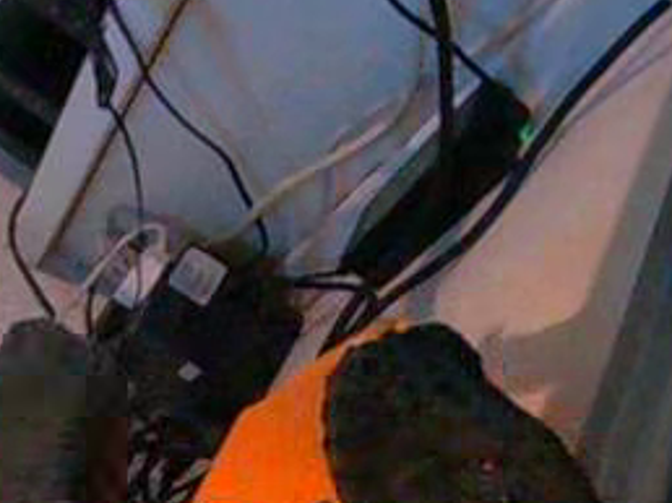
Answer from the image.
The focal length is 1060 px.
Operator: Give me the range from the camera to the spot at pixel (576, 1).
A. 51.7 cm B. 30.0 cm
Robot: A
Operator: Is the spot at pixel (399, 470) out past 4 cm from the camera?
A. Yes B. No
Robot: A
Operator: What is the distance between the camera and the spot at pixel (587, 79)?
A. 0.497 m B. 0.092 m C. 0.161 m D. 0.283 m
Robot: A
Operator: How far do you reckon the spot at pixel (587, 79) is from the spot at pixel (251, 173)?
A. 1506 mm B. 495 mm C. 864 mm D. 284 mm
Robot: D
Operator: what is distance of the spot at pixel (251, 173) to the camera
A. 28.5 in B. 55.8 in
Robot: A
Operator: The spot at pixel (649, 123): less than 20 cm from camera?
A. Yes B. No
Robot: B
